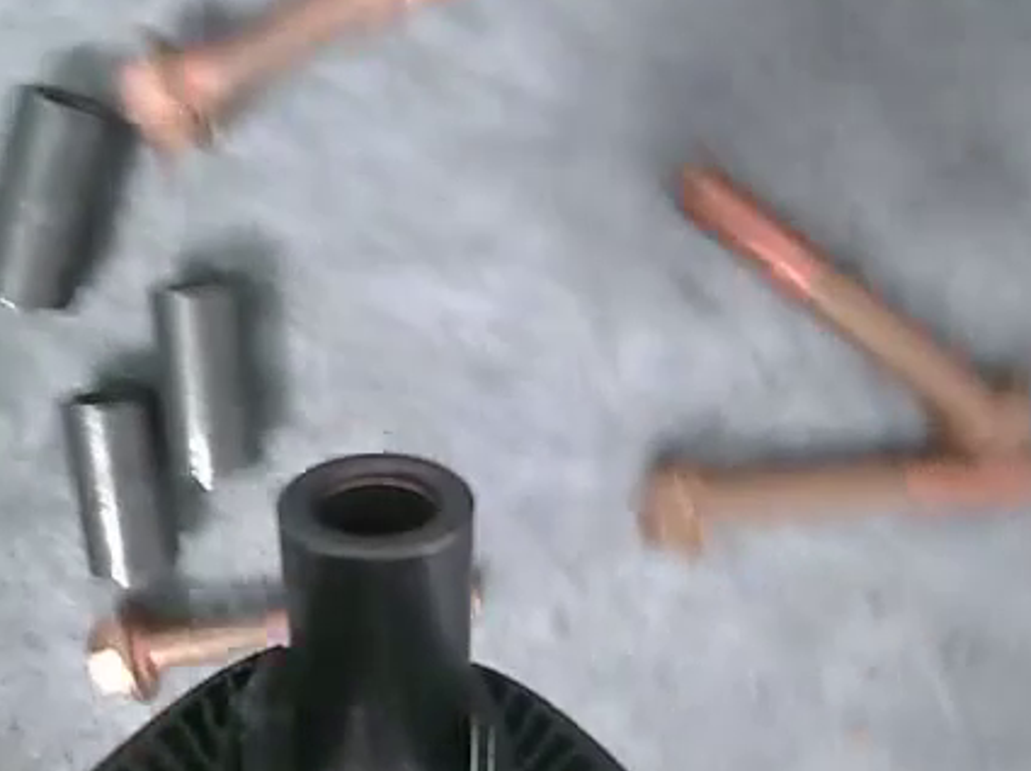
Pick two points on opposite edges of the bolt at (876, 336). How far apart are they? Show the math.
Physical size ≈ 7.9 cm
Opposite edges: (680, 197), (1030, 446)
Size in the image = √((1030 - 680)² + (446 - 197)²) = 430 px
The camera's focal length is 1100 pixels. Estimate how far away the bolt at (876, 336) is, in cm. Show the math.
Depth = focal length × physical size / size in the image = 1100 × 7.9 / 430 = 20.2 cm
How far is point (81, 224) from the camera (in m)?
0.185
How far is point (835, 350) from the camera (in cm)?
19.6
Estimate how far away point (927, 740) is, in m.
0.226
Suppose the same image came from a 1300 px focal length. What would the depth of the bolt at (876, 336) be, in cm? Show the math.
Depth = focal length × physical size / size in the image = 1300 × 7.9 / 430 = 23.9 cm
